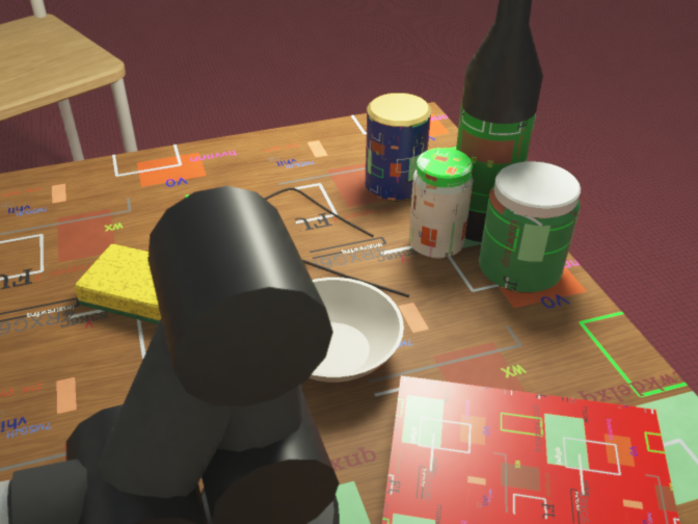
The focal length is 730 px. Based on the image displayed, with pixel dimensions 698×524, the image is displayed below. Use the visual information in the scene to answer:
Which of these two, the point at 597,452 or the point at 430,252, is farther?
the point at 430,252

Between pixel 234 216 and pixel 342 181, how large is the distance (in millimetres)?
554

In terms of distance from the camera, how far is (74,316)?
0.731m

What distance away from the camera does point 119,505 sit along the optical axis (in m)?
0.415

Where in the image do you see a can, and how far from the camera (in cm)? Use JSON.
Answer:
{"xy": [395, 143], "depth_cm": 83.5}

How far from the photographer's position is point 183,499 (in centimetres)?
43.3

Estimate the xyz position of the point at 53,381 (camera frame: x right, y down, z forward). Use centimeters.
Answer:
(-27.5, 11.1, 66.5)

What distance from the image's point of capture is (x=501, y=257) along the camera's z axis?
745 millimetres

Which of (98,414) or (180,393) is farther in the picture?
(98,414)

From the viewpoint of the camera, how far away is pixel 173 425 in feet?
1.297

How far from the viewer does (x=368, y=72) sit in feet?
8.307

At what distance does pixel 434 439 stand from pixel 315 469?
0.174 metres

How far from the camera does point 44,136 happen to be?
2.192 meters

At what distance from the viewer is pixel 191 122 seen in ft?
7.425

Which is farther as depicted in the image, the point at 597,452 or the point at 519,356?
the point at 519,356

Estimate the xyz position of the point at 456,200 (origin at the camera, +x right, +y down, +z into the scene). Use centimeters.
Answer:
(11.0, -6.3, 75.4)

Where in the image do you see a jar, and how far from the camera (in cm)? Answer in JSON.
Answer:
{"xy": [529, 227], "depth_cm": 70.7}

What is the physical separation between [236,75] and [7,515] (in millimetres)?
2251

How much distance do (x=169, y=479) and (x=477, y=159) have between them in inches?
19.03
